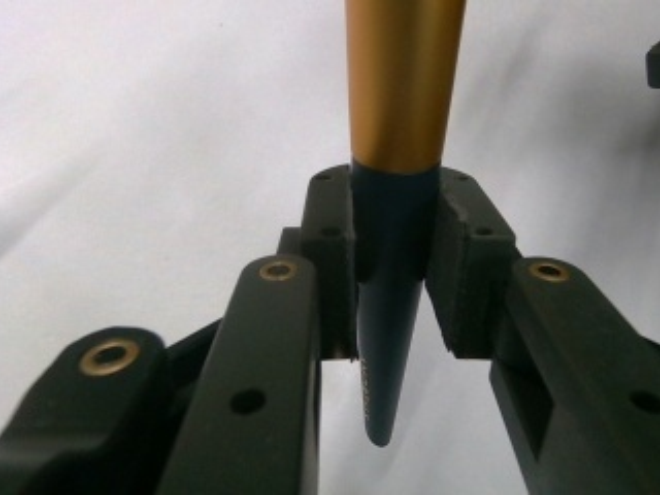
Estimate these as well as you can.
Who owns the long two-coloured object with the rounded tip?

The photo can't tell us who owns it.

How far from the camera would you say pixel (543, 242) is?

214 mm

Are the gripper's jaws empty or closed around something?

The jaws are closed around a long tapered object.

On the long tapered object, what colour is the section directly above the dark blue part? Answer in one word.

Gold

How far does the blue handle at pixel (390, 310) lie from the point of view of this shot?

114 mm

